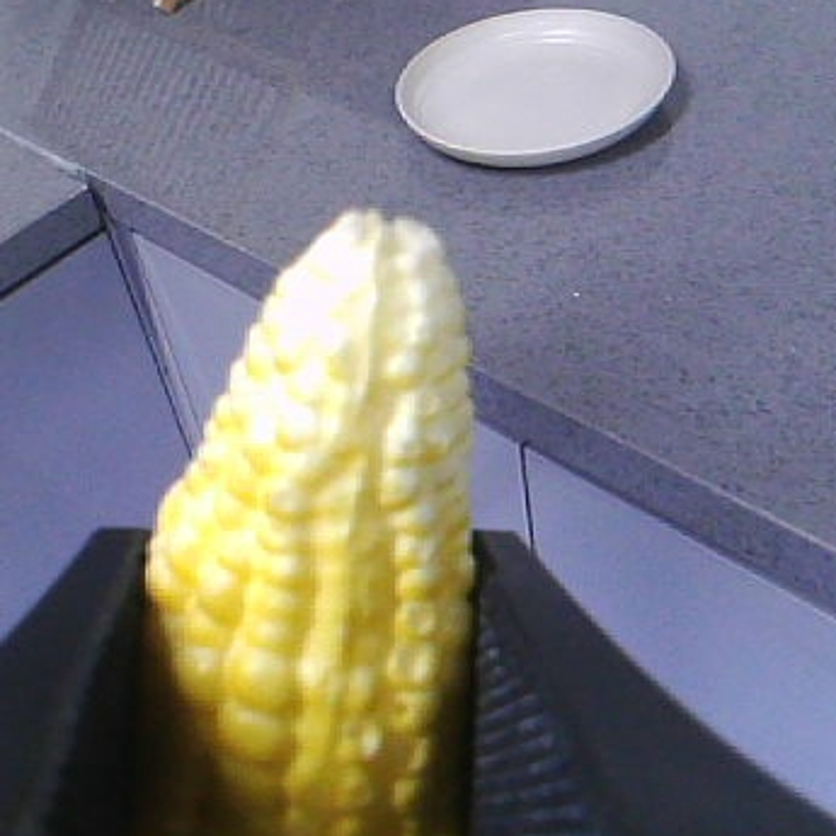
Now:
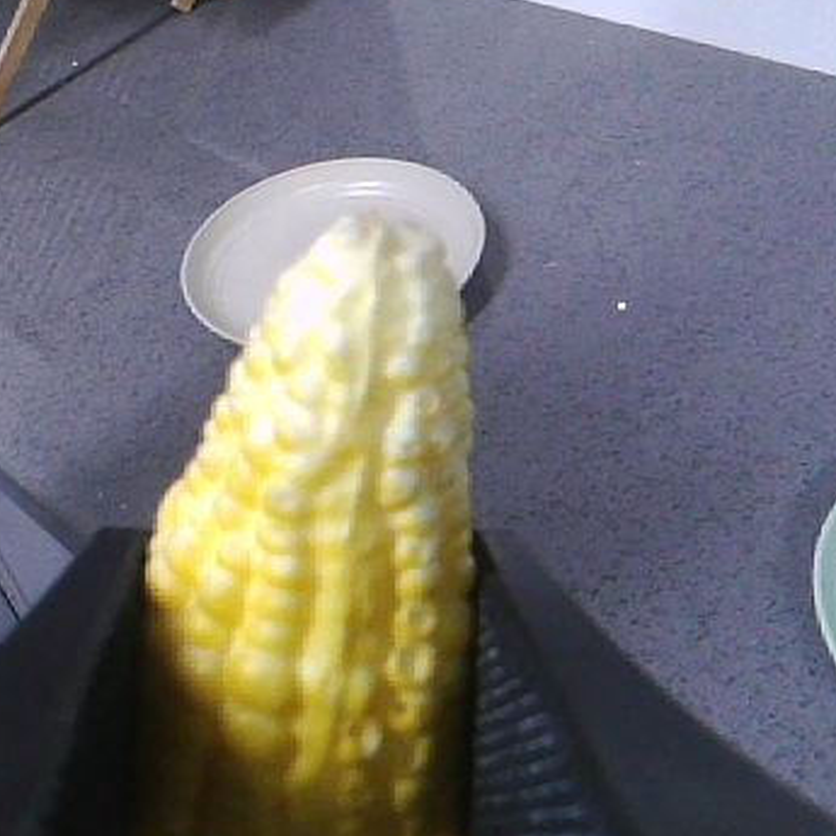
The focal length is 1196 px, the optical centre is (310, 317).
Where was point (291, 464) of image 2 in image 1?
moved
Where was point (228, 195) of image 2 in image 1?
[413, 51]
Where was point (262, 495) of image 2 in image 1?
moved
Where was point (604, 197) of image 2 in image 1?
[768, 35]
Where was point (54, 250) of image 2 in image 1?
[267, 95]
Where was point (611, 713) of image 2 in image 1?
on the gripper
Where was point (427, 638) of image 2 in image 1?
moved
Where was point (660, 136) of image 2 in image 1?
out of view
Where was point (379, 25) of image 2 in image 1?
out of view
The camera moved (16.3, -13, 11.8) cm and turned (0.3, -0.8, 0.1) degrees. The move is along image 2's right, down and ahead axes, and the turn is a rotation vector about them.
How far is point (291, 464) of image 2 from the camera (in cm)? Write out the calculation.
Match in image 1: it moved, so can't triangulate
Estimated depth ≈ 9.8 cm
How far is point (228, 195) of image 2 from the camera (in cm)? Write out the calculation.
Match in image 1: (413, 51)
Lens distortion: small
Without the rotation = (413, 51) rotated by (-0.3, 0.8, -0.1) degrees = (429, 57)
Shift in x = 429 - 228 = 201 px
Pixels from centre = 429 - 310 = 119 px
Depth = (focal length * move right - pixels from centre * move ahead) / shift = (1196 * 16.3 - 119 * 11.8) / 201 = (19494.8 - 1404.2) / 201 = 18090.6 / 201 = 90.0 cm
